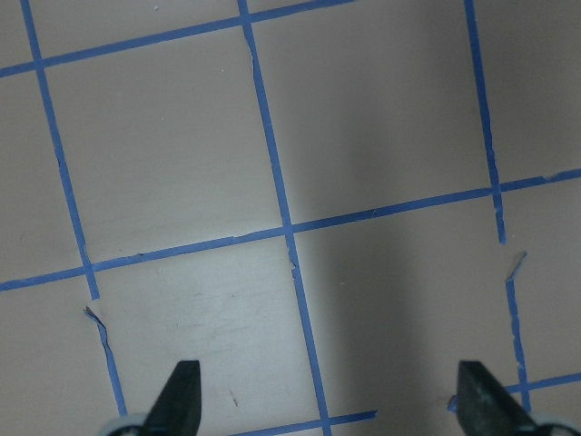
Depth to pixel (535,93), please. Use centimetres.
about 46.5 cm
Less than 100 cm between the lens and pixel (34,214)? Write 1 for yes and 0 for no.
1
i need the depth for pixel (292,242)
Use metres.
about 0.487 m
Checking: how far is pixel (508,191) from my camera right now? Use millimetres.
about 477 mm
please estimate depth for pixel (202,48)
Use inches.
about 18.4 in
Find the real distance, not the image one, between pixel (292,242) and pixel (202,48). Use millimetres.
about 239 mm
